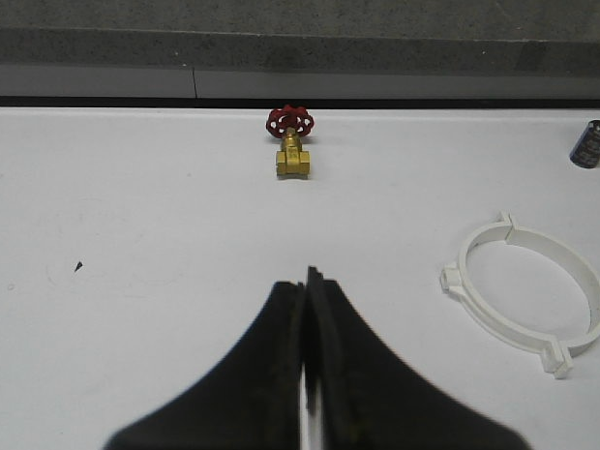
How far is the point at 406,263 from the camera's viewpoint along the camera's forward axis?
1.397 feet

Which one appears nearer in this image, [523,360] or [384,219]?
[523,360]

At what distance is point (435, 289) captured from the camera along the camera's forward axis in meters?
0.409

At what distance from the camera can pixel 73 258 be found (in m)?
0.417

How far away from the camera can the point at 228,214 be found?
1.505 ft

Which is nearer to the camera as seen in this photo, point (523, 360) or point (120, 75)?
point (523, 360)

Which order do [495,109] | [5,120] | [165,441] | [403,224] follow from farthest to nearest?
1. [495,109]
2. [5,120]
3. [403,224]
4. [165,441]

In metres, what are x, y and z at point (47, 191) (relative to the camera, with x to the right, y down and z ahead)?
(-0.247, -0.033, 0.470)

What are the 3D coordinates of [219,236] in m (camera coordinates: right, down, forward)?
(-0.075, 0.011, 0.440)

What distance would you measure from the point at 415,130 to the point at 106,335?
15.35 inches

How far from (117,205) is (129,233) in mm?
40

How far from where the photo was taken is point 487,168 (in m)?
0.508

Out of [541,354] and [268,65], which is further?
[268,65]

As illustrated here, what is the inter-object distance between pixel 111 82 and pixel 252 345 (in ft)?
1.771

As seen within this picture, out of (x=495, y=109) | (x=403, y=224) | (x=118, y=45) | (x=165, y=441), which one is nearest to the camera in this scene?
(x=165, y=441)

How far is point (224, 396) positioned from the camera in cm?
7.0

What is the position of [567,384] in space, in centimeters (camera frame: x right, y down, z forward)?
(19.7, 11.7, 35.7)

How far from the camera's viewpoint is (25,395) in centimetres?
33.9

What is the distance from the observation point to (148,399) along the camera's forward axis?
0.339 meters

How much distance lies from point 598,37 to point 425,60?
0.198m

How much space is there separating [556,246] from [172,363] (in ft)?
1.121

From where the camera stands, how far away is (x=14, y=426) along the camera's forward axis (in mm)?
325

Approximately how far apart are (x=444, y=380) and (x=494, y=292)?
3.85 inches
